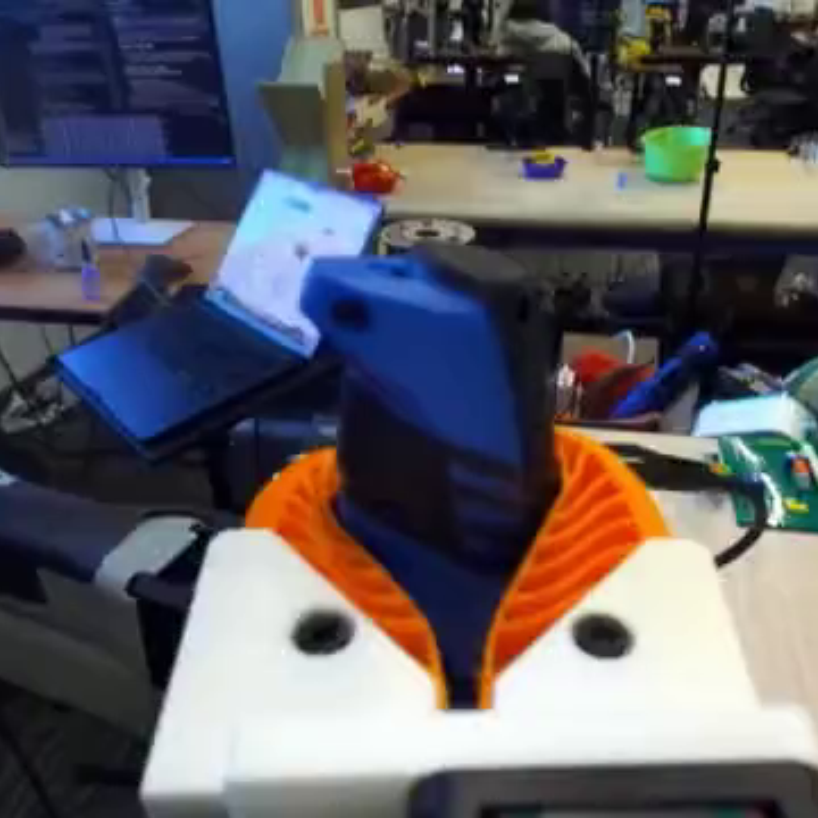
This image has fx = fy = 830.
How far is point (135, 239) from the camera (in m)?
1.889
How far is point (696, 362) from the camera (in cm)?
110.8
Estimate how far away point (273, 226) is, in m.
1.184
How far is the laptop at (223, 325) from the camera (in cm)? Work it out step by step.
Actual span ≈ 42.3 cm
Endpoints: (112, 424), (367, 198)
Span in pixels = √((367 − 112)² + (424 − 198)²) = 341 px
Depth = focal length × actual span ÷ span in pixels = 830 × 42.3 ÷ 341 = 103.0 cm
